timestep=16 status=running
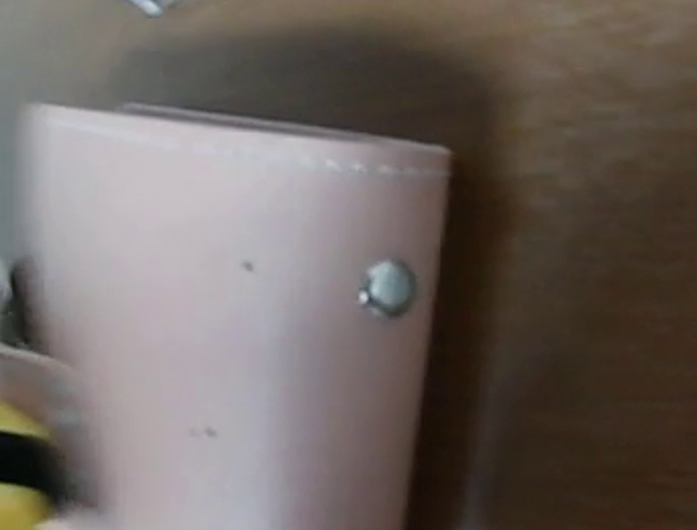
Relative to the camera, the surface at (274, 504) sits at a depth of 4.2 inches.
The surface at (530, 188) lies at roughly 4.0 inches from the camera.
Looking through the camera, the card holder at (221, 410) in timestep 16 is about 4.2 inches away.
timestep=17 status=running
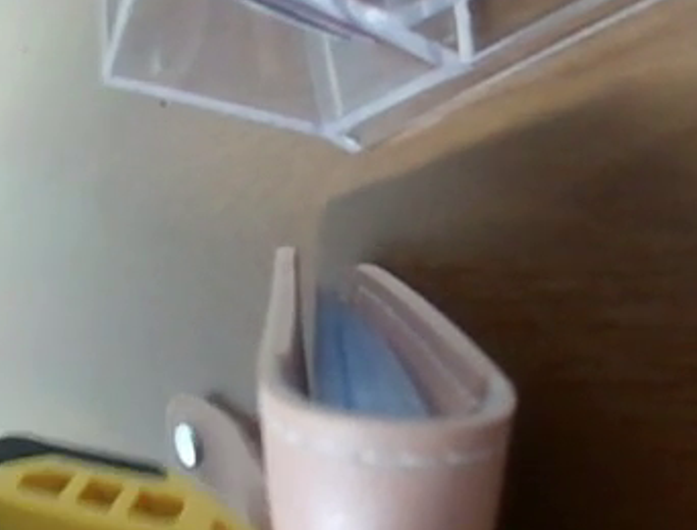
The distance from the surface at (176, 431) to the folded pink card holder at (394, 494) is 5.8 inches.
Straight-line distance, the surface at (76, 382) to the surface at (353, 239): 7.4 inches.
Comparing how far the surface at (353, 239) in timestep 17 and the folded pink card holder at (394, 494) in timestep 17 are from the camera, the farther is the surface at (353, 239) in timestep 17.
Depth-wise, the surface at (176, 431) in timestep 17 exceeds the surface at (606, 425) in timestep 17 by 4.2 inches.
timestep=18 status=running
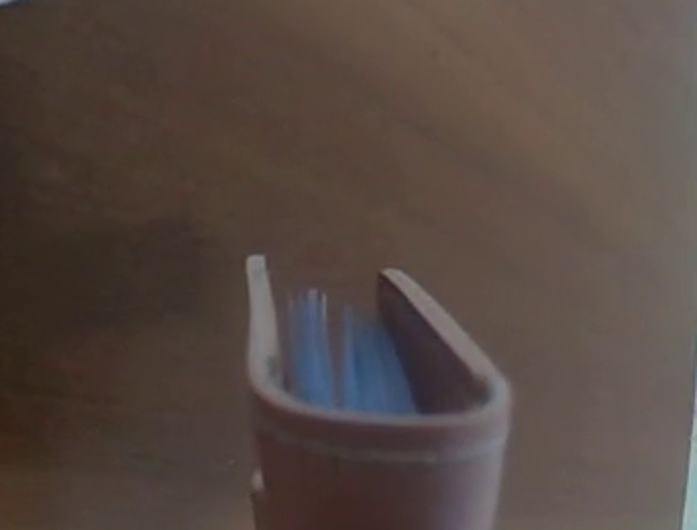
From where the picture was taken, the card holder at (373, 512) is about 2.5 inches away.
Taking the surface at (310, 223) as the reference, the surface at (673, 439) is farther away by 9.0 inches.
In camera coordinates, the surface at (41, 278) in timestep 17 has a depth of 13.0 inches.
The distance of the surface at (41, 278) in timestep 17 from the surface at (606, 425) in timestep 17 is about 11.1 inches.
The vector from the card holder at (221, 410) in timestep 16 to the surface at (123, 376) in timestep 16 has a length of 0.8 inches.
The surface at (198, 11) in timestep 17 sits 3.8 inches from the camera.
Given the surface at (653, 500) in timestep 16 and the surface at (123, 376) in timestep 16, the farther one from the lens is the surface at (123, 376) in timestep 16.
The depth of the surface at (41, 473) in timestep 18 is 7.4 inches.
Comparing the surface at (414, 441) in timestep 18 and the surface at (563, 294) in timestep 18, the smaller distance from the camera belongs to the surface at (414, 441) in timestep 18.
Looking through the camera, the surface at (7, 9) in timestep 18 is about 7.2 inches away.
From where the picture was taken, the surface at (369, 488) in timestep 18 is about 2.5 inches away.
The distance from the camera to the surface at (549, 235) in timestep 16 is 3.9 inches.
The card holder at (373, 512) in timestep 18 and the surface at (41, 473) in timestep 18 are 5.8 inches apart.
